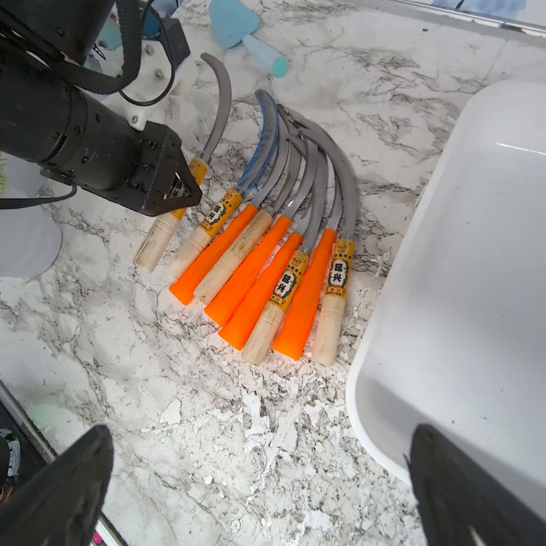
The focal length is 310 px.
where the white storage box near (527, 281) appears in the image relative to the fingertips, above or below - Above.
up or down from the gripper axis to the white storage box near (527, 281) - Down.
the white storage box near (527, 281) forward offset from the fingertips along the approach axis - 0.204m.
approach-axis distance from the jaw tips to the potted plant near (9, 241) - 0.287m.
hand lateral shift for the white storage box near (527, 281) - Right: 0.266m.
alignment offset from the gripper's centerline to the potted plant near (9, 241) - Left: 0.299m, then down: 0.054m.
